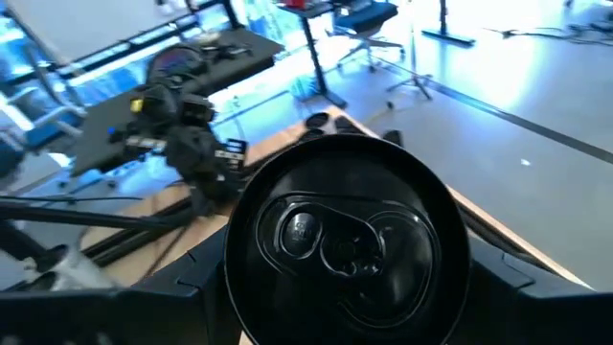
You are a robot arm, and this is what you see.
measured depth of the spot at pixel [67, 152] ... 2.47 m.
the spot at pixel [458, 173] camera range ... 1.76 m.
camera depth of the spot at pixel [413, 136] ... 2.12 m.
distance camera to the spot at pixel [431, 165] ... 1.87 m.
estimated 3D distance, the spot at pixel [67, 152] to the spot at pixel [458, 173] ... 2.89 m.
the spot at pixel [29, 166] distance to camera ... 2.66 m.
